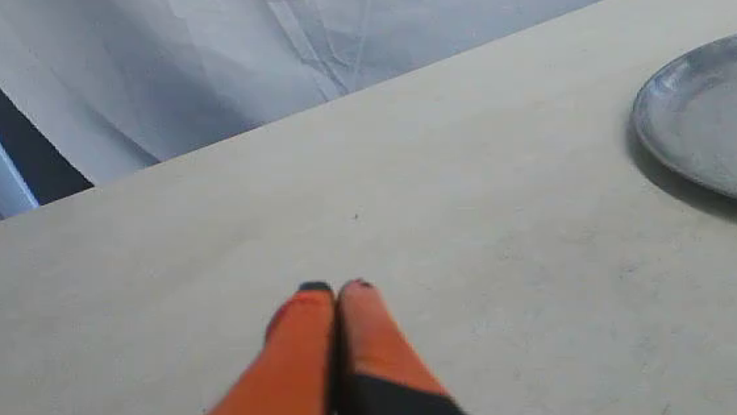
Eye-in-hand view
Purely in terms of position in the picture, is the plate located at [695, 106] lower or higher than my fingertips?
higher
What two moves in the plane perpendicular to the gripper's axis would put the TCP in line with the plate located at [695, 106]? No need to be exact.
26 cm to the right, 6 cm down
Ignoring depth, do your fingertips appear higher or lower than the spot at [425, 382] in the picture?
higher
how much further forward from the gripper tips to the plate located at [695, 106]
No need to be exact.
36 cm
